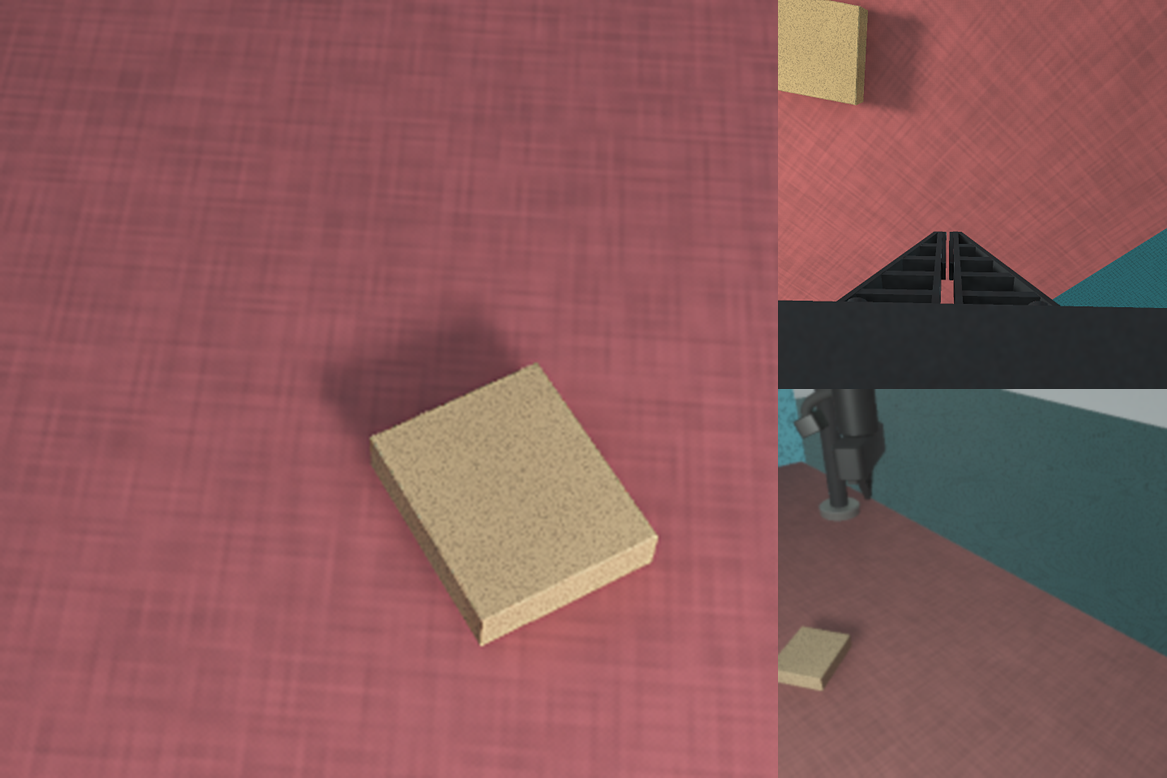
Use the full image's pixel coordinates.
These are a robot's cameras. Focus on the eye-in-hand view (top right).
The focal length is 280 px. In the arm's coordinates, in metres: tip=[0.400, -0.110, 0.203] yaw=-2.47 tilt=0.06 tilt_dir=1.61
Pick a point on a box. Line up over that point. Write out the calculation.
Box: pixel (810, 48)
Spot straight below the gripper: (956, 124)
Error right in the picture ≈ -0.125 m
Error up in the picture ≈ 0.068 m
Picture right, in the arm's axes = (cos(yaw), sin(yaw)) = (cos(-2.47), sin(-2.47)) = (-0.783, -0.622)
Picture up, in the arm's axes = (-sin(yaw), cos(yaw)) = (0.622, -0.783)
Move = error right × picture right + error up × picture up = -0.125 × (-0.783, -0.622) + 0.068 × (0.622, -0.783) = (0.140, 0.025) m
Goal = tip + move = (0.400, -0.110) + (0.140, 0.025) = (0.540, -0.085) m
Distance to move = √(0.140² + 0.025²) = 0.142 m
Lined up before the move (within 0.02 m)? 0.142 ≥ 0.02, so no
